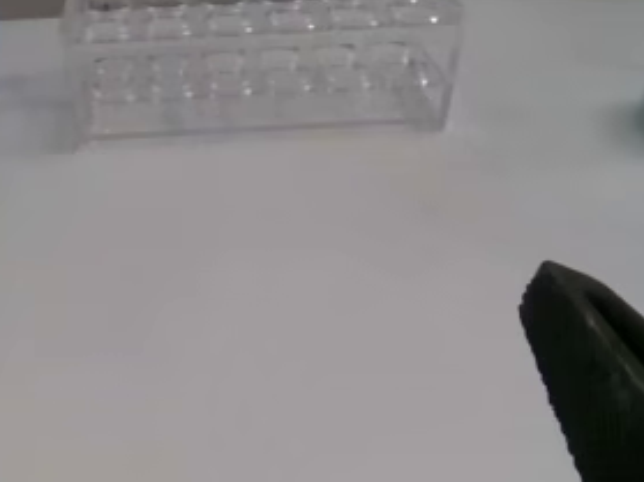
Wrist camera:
Query: Please tell me whether the spot at (3,356) or the spot at (423,206) is farther from the camera.
Result: The spot at (423,206)
Query: What is the range offset of the spot at (617,171) behind the spot at (331,441)?
Result: 18.6 cm
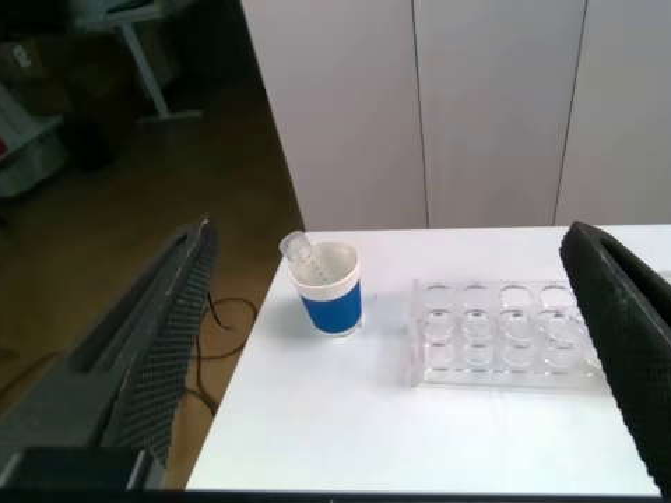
Query: Please tell me whether the spot at (116,105) or the spot at (660,418) is farther from the camera.
Result: The spot at (116,105)
Query: What is the range offset of the spot at (544,157) behind the spot at (463,351)?
Result: 87.9 cm
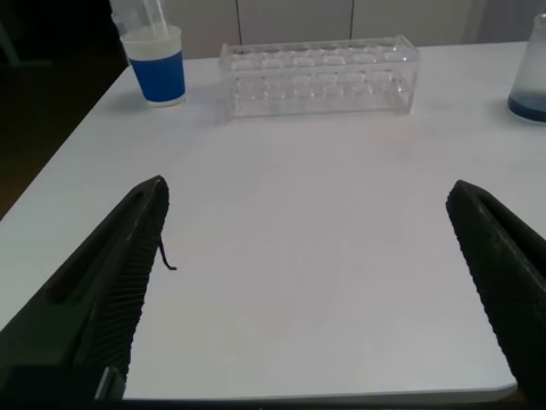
Query: Please tell me whether the spot at (307,363) or the spot at (457,289) is farther from the camera.
Result: The spot at (457,289)
Query: What is the range offset of the spot at (288,21) behind the spot at (504,202)?
Result: 94.7 cm
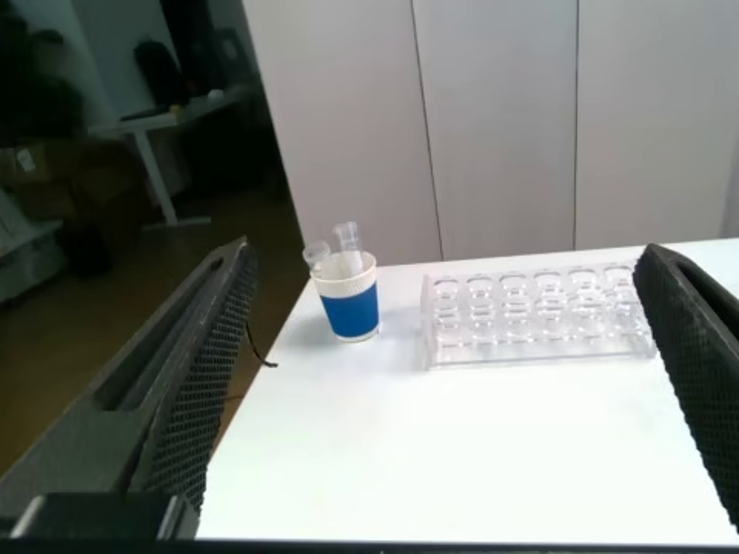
Query: Please tell me whether the spot at (76,43) or the spot at (565,139) is farther from the camera.
Result: The spot at (76,43)
Query: What is the range offset of the spot at (60,185) behind the spot at (645,347)?
Result: 281.3 cm
